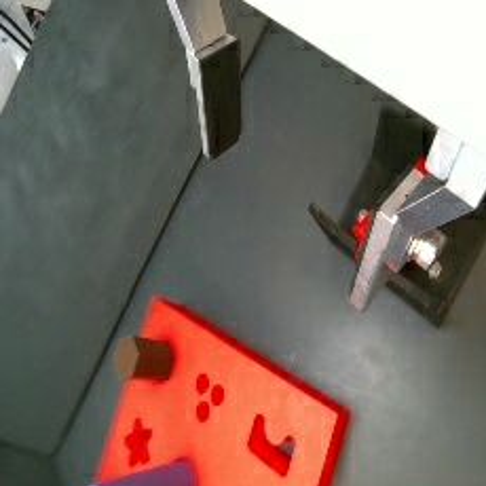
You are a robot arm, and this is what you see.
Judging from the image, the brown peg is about 55 millimeters long.
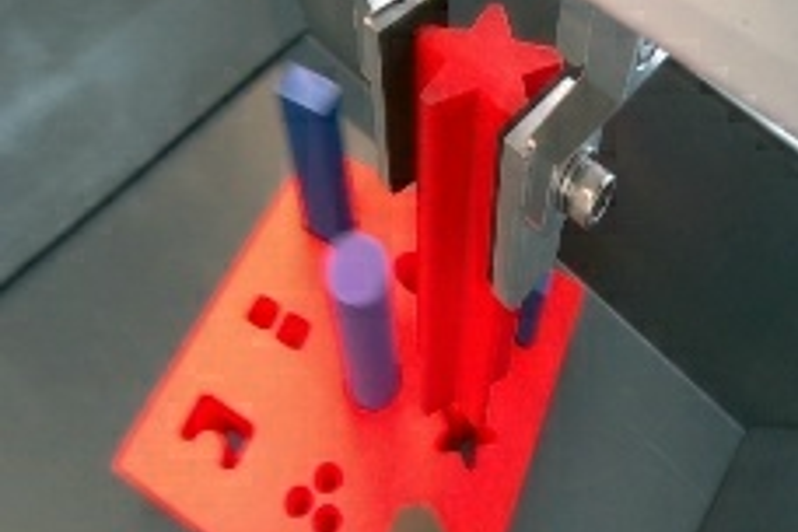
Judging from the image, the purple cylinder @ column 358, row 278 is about 98 millimeters long.
